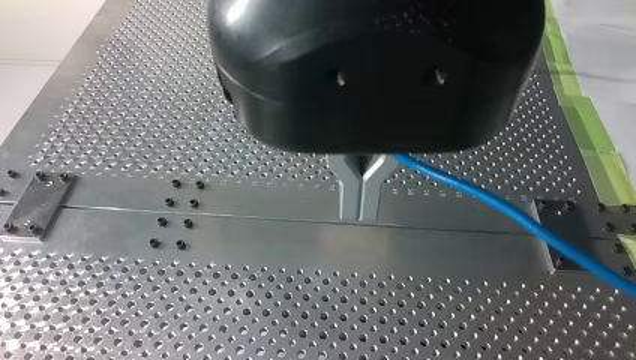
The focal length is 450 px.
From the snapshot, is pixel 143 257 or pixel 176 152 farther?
pixel 176 152

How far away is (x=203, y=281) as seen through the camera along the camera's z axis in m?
0.491

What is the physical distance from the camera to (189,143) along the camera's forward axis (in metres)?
0.626

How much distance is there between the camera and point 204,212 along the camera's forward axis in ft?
1.804

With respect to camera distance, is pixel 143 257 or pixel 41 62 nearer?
pixel 143 257

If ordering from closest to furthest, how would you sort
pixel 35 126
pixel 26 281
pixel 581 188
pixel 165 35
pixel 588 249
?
1. pixel 26 281
2. pixel 588 249
3. pixel 581 188
4. pixel 35 126
5. pixel 165 35

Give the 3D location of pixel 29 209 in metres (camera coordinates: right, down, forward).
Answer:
(-0.349, 0.018, 0.543)

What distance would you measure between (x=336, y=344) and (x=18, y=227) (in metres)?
0.388

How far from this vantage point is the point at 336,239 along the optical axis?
0.527 meters

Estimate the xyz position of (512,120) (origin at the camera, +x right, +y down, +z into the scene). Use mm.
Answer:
(273, -106, 662)

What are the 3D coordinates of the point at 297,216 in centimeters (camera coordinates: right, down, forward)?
(-3.1, 2.7, 54.8)

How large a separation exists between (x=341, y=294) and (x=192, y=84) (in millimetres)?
418

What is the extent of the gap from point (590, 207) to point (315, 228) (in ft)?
1.110

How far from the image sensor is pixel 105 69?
72.7 cm

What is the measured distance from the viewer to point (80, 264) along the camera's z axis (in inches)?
19.73

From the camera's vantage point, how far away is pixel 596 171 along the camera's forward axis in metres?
0.600

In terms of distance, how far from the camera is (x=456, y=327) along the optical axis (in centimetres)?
46.2

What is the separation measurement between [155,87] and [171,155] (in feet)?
0.507

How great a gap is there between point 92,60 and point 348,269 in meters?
0.556

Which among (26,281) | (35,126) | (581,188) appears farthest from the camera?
(35,126)

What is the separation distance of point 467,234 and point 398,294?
11.8 centimetres

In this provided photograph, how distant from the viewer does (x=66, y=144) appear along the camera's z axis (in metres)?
0.619
